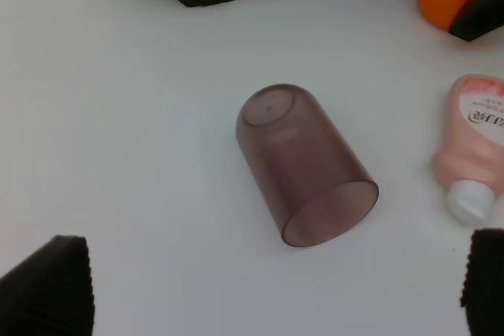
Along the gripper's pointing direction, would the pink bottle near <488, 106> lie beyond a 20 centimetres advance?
Yes.
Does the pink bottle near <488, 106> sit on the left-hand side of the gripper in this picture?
No.
